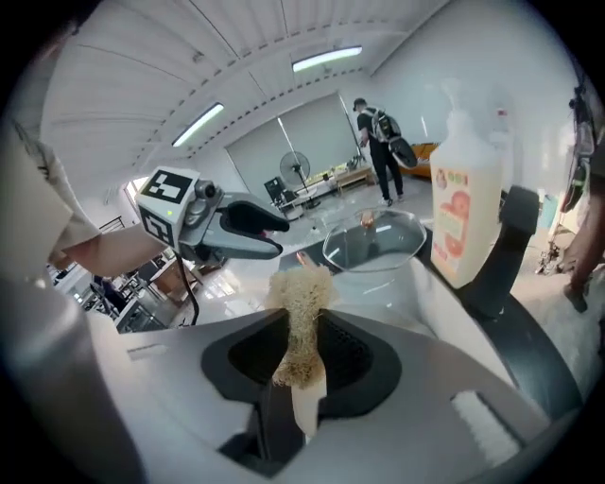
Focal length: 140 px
(1) distance camera the spot at pixel [425, 184]
[feet] Return JSON.
Solution: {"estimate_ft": 6.6}
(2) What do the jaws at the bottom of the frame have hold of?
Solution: a tan bristly brush
(3) Quick one: depth of the tan fibre scrubber at [300, 311]? [feet] Return JSON.
Solution: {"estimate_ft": 0.3}
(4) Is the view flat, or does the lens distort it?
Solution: strong fisheye distortion, dark corners
(5) depth from camera for the spot at pixel [270, 181]
[feet] Return JSON.
Solution: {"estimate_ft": 10.7}
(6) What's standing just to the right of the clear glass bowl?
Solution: a pump bottle
(7) Give me the direct distance from the spot at pixel [227, 271] to the tan fibre scrubber at [300, 311]. [feet] Return JSON.
Solution: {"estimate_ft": 9.6}
